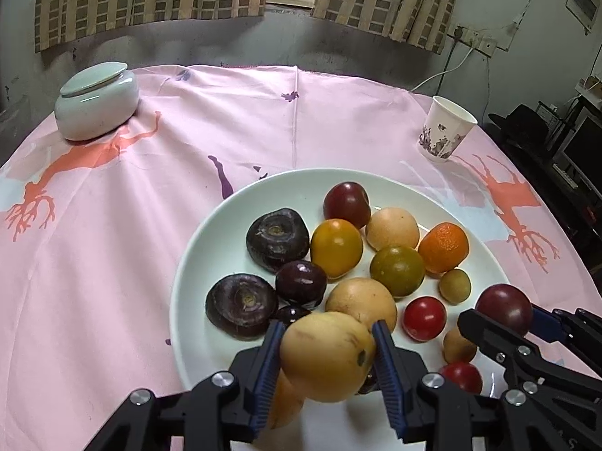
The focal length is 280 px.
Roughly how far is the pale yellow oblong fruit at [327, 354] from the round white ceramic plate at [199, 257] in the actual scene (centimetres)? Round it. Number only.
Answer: 12
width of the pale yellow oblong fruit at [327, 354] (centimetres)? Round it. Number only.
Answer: 3
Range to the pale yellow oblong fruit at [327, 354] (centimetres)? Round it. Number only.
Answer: 9
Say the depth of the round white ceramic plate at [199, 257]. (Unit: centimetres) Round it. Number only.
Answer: 17
